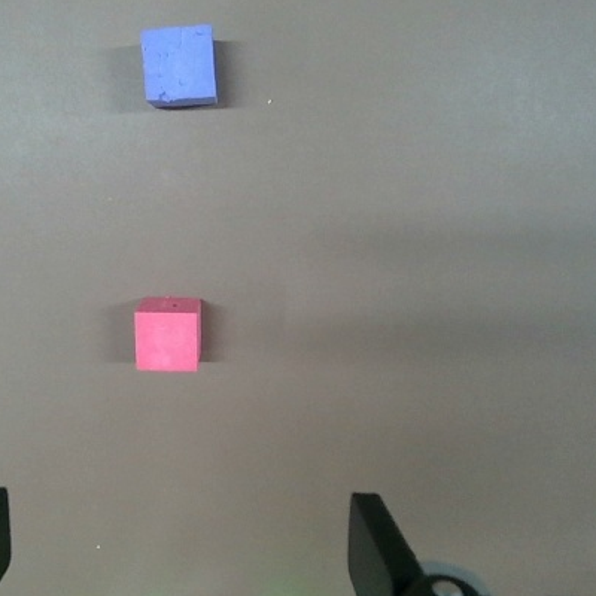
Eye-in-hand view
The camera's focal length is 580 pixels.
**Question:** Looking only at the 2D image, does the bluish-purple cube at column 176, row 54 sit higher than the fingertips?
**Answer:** yes

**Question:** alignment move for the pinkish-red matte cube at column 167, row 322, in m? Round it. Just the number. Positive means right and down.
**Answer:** -0.04, -0.01

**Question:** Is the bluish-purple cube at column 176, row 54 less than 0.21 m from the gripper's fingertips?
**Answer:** no

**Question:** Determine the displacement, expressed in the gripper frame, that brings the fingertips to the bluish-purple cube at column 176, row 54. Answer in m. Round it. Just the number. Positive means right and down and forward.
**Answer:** -0.02, -0.25, 0.35

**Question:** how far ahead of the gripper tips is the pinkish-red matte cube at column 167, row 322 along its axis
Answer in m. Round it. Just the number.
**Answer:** 0.39

